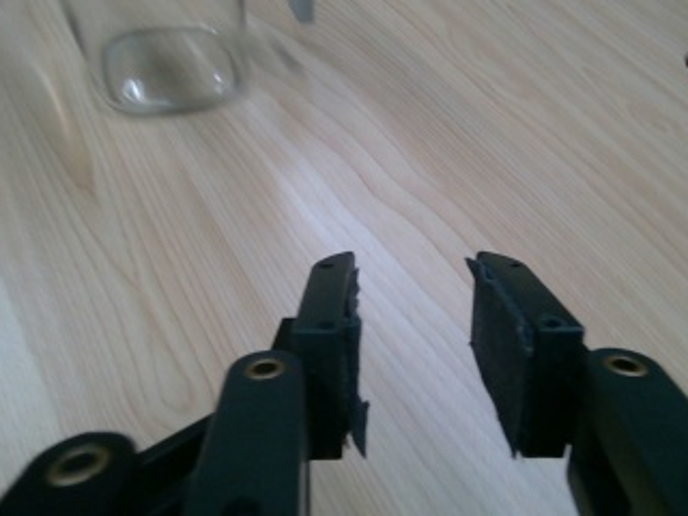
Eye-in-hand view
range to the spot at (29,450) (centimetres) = 15.0
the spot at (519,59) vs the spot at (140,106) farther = spot at (519,59)
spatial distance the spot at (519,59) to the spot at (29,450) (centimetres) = 31.7
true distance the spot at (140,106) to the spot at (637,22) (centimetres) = 35.5
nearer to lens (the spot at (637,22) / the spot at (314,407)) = spot at (314,407)
